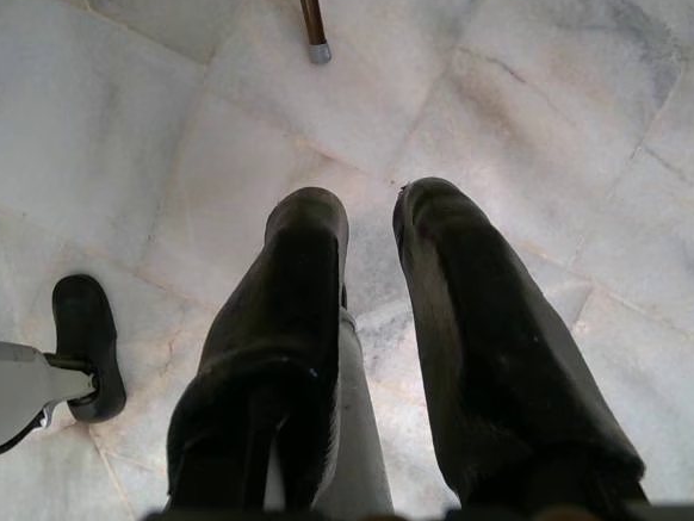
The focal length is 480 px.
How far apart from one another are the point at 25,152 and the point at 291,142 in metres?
0.358

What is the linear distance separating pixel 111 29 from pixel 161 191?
225mm

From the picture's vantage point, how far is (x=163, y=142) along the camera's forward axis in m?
0.647

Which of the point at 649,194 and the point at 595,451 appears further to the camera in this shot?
the point at 649,194

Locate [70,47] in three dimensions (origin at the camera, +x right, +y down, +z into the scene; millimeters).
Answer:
(-369, -285, 638)

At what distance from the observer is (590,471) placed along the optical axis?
7.7 centimetres

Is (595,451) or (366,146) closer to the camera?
(595,451)

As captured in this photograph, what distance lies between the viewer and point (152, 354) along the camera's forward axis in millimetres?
671

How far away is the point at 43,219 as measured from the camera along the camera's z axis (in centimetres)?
65.4

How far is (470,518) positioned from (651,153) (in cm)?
73.7

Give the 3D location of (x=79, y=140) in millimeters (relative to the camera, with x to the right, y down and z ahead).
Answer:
(-360, -162, 646)

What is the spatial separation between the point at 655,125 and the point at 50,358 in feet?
2.737

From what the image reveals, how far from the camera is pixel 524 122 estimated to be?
0.647m

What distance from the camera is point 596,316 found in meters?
0.674

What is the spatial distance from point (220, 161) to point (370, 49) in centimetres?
25.3

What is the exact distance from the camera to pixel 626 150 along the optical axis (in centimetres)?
65.1

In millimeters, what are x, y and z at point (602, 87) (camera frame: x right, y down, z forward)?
(352, -238, 644)

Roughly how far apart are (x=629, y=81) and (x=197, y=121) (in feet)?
1.945

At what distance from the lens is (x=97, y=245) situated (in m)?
0.657

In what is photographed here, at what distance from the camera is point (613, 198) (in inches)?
25.88

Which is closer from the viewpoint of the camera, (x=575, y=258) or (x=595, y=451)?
(x=595, y=451)
